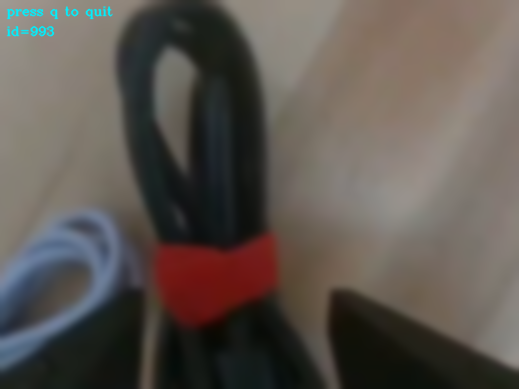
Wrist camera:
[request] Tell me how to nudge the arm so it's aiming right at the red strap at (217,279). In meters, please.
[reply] left by 0.004 m / up by 0.002 m
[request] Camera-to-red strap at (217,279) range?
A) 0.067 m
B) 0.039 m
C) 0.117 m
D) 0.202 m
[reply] C
